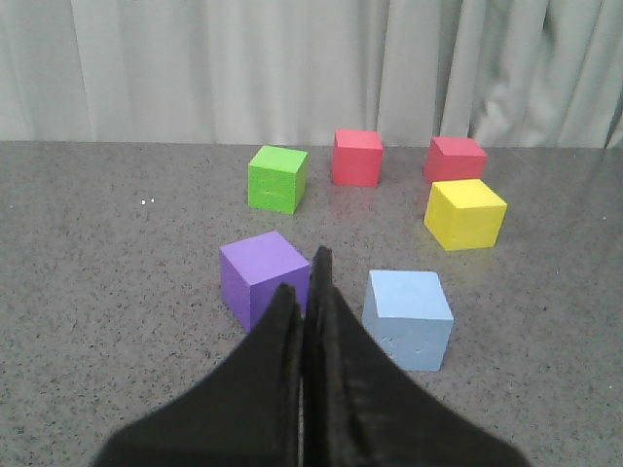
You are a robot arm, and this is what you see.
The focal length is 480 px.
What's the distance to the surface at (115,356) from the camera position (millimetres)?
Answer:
392 millimeters.
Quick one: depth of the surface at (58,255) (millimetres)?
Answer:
496 millimeters.
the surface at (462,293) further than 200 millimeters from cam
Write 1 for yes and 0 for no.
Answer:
1
